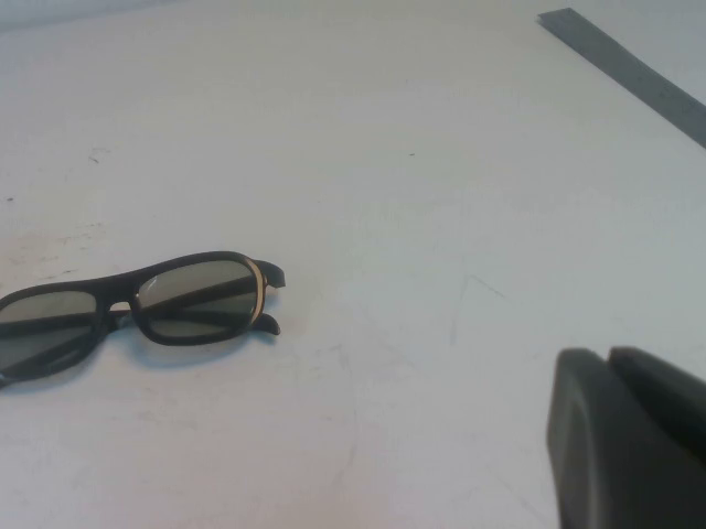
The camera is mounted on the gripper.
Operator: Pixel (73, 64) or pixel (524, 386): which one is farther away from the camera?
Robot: pixel (73, 64)
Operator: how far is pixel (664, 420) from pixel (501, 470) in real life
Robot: around 172 mm
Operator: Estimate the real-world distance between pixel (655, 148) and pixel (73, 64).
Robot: around 477 mm
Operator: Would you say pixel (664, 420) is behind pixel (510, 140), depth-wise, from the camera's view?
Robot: no
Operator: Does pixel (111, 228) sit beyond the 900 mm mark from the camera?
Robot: no
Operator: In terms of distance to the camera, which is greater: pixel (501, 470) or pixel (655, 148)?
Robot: pixel (655, 148)
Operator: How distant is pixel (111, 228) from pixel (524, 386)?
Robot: around 254 mm
